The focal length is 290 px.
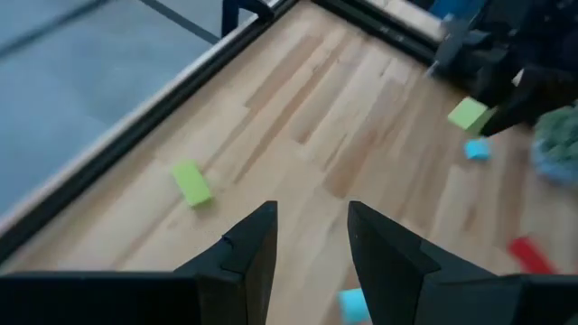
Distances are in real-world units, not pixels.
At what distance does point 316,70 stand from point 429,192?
28.2 cm

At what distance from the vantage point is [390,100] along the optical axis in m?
0.53

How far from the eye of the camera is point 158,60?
157.3 cm

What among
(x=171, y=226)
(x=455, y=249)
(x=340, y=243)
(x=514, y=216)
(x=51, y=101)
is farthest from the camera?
(x=51, y=101)

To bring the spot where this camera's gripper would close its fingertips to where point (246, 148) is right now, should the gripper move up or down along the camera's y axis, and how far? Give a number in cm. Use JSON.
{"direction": "up", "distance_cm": 4.3}

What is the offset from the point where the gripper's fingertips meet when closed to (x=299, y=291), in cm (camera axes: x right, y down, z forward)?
(0.0, 12.9, 23.4)

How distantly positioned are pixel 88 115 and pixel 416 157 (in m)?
1.44

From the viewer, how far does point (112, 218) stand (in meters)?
0.34

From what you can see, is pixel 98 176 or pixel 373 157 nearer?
pixel 98 176

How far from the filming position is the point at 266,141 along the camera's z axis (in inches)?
17.08

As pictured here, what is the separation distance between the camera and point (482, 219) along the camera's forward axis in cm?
44.6

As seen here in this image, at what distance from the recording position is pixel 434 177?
46.7 cm

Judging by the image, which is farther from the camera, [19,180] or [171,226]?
[19,180]

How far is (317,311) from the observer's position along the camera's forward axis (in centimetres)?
33.7

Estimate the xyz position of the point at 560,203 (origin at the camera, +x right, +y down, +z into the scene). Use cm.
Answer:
(46.0, 6.5, 49.5)

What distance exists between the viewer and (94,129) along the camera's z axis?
1304mm

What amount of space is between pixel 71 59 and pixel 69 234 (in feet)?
5.08

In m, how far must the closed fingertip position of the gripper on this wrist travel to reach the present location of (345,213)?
0.30

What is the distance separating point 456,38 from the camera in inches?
24.10

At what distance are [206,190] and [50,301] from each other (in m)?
0.34

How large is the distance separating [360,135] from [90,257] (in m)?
0.40

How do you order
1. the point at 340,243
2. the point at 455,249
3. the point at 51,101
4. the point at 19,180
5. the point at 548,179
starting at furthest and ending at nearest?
the point at 51,101 > the point at 19,180 > the point at 548,179 > the point at 455,249 > the point at 340,243

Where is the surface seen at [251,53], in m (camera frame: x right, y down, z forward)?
(-0.069, -0.197, 0.514)

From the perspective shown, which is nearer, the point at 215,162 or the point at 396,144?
the point at 215,162

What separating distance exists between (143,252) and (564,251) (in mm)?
603

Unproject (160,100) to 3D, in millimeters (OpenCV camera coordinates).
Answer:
(-186, -92, 415)

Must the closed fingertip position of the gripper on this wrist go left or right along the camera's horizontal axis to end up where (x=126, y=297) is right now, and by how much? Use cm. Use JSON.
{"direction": "left", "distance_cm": 3.0}
